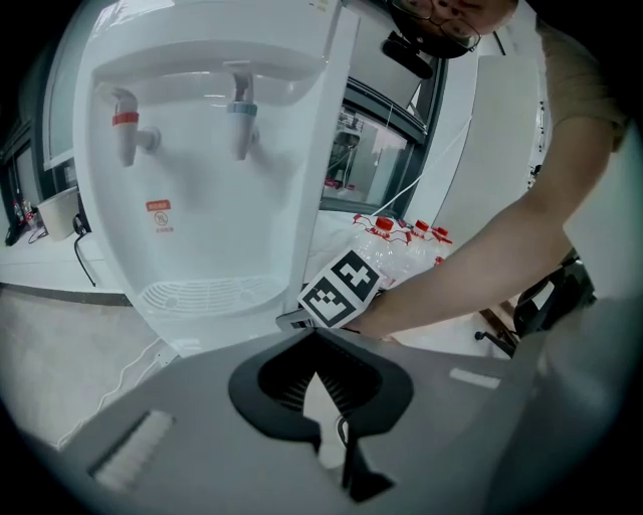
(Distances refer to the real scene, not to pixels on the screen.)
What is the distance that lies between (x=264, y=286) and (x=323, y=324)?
113 millimetres

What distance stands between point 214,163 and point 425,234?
0.82m

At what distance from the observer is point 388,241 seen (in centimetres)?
51.7

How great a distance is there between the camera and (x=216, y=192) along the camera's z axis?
15.4 cm

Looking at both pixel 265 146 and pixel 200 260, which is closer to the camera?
pixel 265 146

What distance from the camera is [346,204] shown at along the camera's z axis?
102.4cm

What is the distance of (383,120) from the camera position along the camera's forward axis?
0.69 m

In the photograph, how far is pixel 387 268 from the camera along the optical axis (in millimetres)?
586

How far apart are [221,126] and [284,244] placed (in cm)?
16.8

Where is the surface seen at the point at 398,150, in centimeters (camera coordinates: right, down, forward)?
(63.1, -82.6, 97.4)

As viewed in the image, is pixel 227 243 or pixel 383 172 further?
pixel 383 172

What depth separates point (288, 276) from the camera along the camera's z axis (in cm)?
23.9

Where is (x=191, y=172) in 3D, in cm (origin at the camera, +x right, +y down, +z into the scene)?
(-14.3, -9.4, 12.9)

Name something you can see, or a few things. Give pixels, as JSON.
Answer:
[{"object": "water dispenser", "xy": [202, 172]}]

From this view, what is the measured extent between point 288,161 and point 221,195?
9.1 centimetres

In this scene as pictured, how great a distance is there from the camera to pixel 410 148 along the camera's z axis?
93.2 cm

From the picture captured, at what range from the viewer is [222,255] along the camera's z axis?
199mm

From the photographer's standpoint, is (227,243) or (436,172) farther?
(436,172)
